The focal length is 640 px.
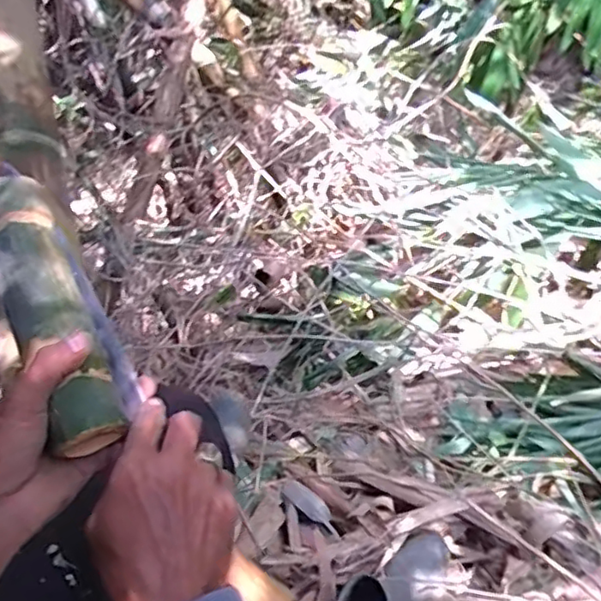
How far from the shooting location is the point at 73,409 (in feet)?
1.275

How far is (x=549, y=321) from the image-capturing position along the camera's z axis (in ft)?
5.062

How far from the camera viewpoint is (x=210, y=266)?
75.11 inches

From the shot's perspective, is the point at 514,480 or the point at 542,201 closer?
the point at 514,480

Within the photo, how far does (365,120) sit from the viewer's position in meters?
2.112

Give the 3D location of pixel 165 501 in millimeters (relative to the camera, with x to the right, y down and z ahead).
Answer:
(-77, 114, 357)

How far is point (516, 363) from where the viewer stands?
5.242ft

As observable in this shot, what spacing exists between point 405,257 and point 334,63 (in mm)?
1232

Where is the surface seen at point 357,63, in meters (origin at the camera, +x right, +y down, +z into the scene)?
(0.236, -0.996, 2.712)

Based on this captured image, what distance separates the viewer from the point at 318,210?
2037 millimetres

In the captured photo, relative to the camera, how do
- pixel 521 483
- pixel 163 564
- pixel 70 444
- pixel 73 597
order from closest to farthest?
1. pixel 163 564
2. pixel 70 444
3. pixel 73 597
4. pixel 521 483

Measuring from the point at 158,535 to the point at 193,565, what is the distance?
2.6 centimetres

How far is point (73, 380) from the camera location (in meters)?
0.394

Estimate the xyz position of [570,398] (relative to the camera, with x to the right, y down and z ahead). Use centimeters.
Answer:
(53.8, 19.5, 129.1)

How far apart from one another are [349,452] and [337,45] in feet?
5.957

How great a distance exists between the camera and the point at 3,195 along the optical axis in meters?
0.442

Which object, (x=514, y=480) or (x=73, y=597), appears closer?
(x=73, y=597)

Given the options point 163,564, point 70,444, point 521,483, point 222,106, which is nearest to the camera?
point 163,564

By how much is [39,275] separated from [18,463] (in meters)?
0.125

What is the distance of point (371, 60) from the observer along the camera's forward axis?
274.0 cm

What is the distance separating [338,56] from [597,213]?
137.9cm

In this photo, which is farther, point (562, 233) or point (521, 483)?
point (562, 233)

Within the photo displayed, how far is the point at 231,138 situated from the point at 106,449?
1.857 meters
